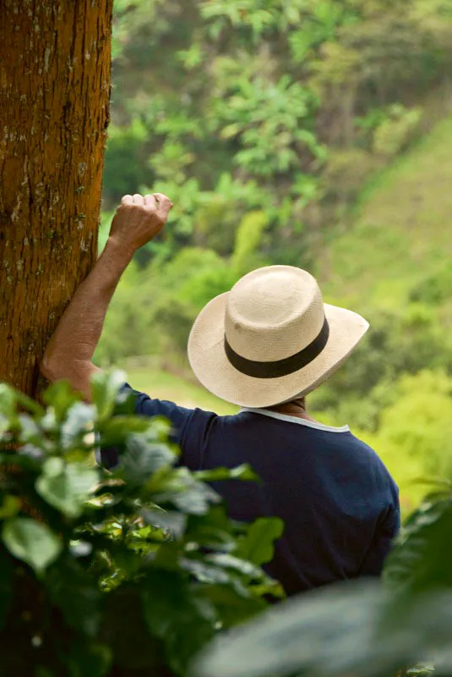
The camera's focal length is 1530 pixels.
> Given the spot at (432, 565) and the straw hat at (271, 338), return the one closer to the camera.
spot at (432, 565)
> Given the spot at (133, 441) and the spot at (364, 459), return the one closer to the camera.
spot at (133, 441)
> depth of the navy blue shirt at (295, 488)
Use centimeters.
272
